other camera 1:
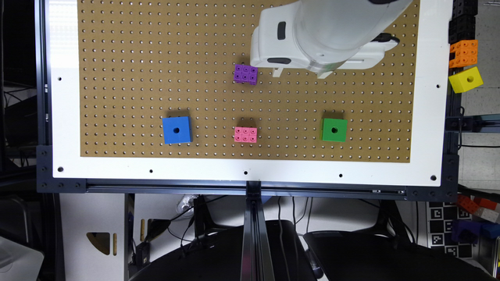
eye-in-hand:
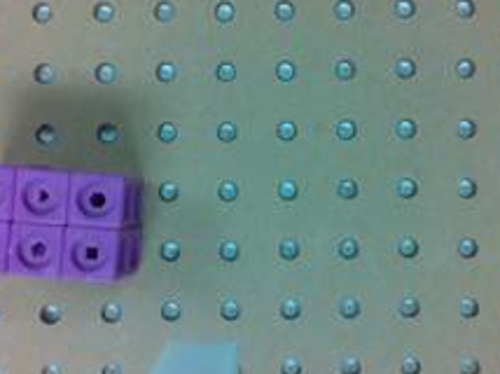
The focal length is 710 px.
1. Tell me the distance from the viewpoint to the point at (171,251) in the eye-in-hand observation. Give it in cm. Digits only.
30.7
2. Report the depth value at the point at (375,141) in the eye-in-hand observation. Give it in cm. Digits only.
30.3
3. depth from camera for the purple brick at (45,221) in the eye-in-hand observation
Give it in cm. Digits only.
27.3
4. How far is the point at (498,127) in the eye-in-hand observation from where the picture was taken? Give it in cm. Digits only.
30.1
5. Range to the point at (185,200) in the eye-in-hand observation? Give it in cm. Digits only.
30.6
